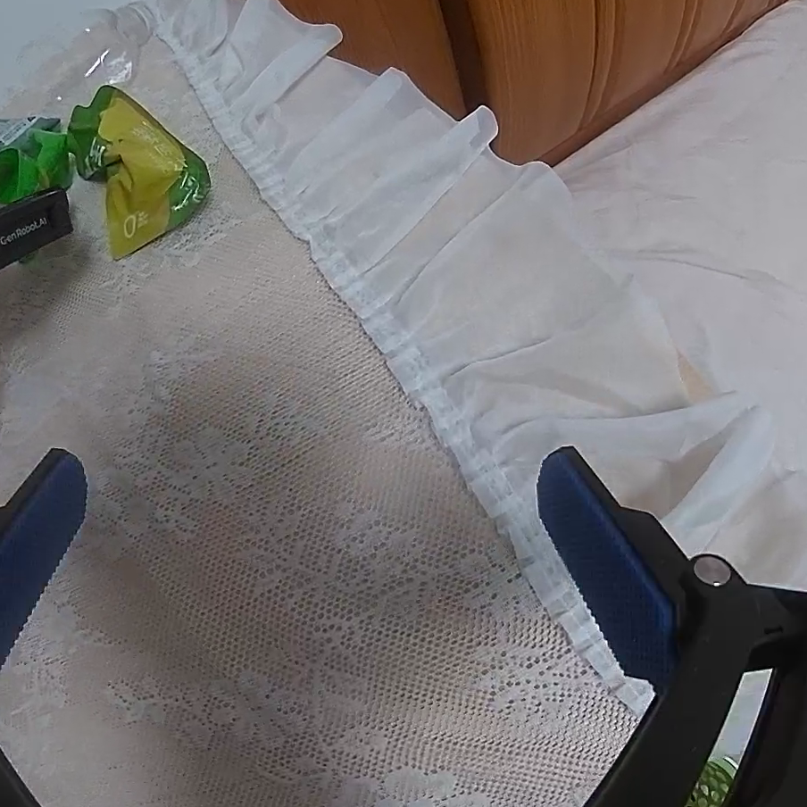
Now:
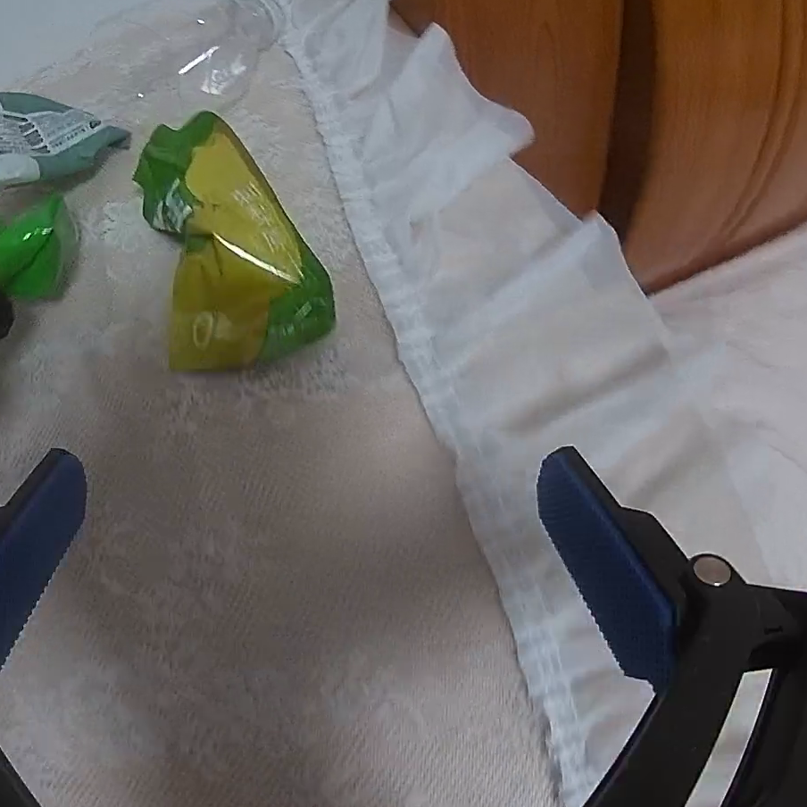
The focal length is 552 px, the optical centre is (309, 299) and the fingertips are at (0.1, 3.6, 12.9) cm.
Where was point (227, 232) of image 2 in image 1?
[130, 153]
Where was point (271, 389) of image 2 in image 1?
[181, 247]
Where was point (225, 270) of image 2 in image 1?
[135, 180]
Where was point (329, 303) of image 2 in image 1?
[205, 173]
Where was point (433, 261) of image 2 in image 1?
[279, 136]
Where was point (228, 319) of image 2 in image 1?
[144, 213]
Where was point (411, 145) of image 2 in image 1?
[253, 69]
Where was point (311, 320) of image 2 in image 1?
[196, 190]
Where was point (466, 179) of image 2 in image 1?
[292, 77]
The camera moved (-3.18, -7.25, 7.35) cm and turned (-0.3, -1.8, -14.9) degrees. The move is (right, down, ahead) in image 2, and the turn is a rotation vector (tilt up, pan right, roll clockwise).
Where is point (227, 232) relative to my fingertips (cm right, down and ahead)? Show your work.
In image 1: (130, 153)
Lens distortion: too large to triangulate
Depth ≈ 19.5 cm
Right of the camera = (x - centre x) * depth / focal length = (227 - 309) * 19.5 / 552 = -2.9 cm
Down from the camera = (y - centre y) * depth / focal length = (232 - 299) * 19.5 / 552 = -2.4 cm
Offset = (right, down, depth) - fingertips = (-2.9, -2.4, 19.5) - (0.1, 3.6, 12.9) = (-3.0, -6.0, 6.6) cm
Would closing now pinch that exact spot? no
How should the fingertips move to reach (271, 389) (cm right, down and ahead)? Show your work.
In image 1: (181, 247)
Lens distortion: small
Without the rotation = (181, 247) rotated by (0.3, 1.8, 14.9) degrees = (217, 216)
Parallax in y = 216 - 389 = -173 px
Pixels from centre = 216 - 299 = -83 px
Depth = (focal length * move down - pixels from centre * move ahead) / parallax = (552 * (-7.25) - (-83) * 7.35) / (-173) = (-4002 - (-610.05)) / (-173) = -3391.95 / (-173) = 19.6 cm
Right of the camera = (x - centre x) * depth / focal length = (271 - 309) * 19.6 / 552 = -1.3 cm
Down from the camera = (y - centre y) * depth / focal length = (389 - 299) * 19.6 / 552 = 3.2 cm
Offset = (right, down, depth) - fingertips = (-1.3, 3.2, 19.6) - (0.1, 3.6, 12.9) = (-1.4, -0.4, 6.7) cm
Would closing now pinch that exact spot? no
